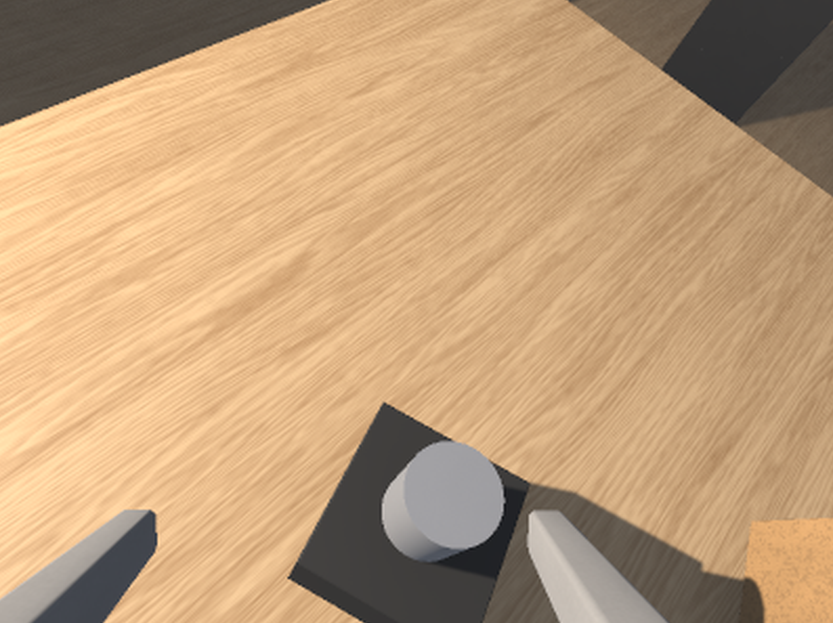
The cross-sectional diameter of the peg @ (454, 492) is 3.1 cm.
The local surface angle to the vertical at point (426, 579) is 90°.
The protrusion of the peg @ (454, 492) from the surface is 3.4 cm.
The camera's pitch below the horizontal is 57°.
